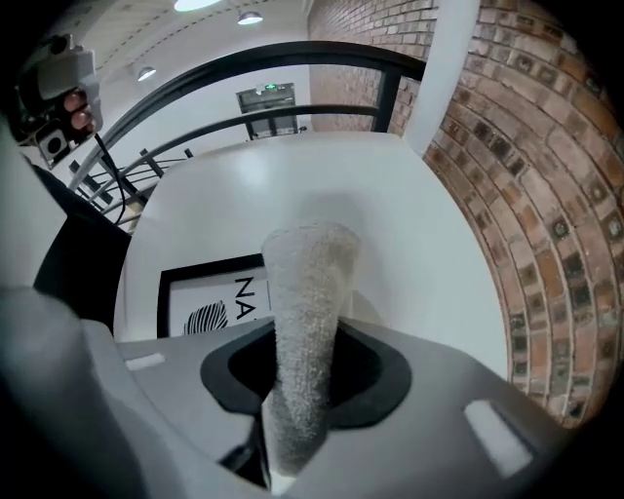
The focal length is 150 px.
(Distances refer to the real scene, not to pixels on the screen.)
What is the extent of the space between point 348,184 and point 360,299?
0.521 feet

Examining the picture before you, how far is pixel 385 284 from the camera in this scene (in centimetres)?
14.5

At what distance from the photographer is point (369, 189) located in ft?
0.663

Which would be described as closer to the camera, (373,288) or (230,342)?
(230,342)

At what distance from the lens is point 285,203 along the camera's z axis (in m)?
0.194

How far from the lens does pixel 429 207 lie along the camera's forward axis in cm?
18.4

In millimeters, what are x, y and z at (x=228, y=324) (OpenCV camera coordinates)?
(-83, 79, 125)

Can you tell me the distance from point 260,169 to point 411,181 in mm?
258

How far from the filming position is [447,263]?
5.78 inches

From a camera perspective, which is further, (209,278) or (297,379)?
(209,278)

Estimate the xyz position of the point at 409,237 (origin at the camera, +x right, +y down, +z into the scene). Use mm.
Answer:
(123, -10, 166)

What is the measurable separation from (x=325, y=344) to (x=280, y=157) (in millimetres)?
282

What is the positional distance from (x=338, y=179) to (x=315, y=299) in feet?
0.615

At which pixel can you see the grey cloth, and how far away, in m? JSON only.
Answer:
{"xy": [306, 313], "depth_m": 0.077}

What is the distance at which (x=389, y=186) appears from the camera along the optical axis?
20.5 centimetres

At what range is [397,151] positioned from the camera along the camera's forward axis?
0.249 m

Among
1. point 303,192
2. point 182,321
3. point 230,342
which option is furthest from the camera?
point 303,192

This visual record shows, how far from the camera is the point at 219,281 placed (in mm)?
146
